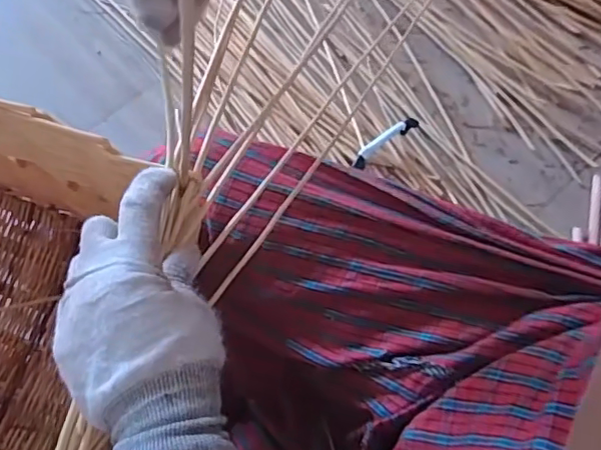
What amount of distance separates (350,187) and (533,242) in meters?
0.15

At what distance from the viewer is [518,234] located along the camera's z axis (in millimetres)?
506

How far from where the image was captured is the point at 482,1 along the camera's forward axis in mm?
1128

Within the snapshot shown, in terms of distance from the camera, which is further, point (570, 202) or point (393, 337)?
point (570, 202)

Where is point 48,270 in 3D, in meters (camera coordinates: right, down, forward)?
(-0.279, 0.051, 0.584)

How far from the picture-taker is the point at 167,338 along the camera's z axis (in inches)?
10.74

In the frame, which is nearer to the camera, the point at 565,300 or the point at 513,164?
the point at 565,300

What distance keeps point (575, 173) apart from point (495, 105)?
0.17m

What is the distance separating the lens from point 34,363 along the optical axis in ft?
1.81

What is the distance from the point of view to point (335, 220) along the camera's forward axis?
19.20 inches

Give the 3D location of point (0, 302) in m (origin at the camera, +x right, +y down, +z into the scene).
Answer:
(-0.325, 0.085, 0.561)

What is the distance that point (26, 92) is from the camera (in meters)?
0.93

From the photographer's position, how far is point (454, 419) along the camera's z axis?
1.405 ft

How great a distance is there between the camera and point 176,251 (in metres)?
0.35

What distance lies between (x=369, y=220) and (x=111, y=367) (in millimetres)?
274

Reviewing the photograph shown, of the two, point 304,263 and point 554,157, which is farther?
point 554,157

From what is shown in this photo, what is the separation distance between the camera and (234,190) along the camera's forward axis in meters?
0.48

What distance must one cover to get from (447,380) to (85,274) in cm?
29.4

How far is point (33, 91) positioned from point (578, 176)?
3.040 feet

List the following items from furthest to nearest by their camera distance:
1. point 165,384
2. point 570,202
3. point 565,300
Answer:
point 570,202 > point 565,300 > point 165,384

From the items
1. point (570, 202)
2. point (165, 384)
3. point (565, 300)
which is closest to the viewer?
point (165, 384)

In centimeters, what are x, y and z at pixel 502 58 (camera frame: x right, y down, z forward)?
(33.6, -29.1, 110.7)

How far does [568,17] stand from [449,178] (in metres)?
0.40
